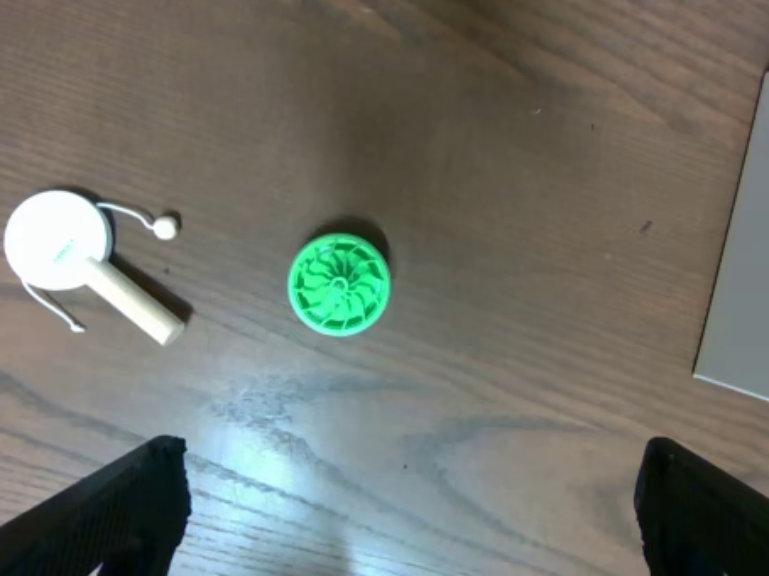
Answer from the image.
Sliding the wooden handle straight sideways out of the frame, which way is the shorter trip, left or right?
left
If the frame were rotated by two half-turns, where would the wooden handle sit relative to the green round toy, left or right?
left
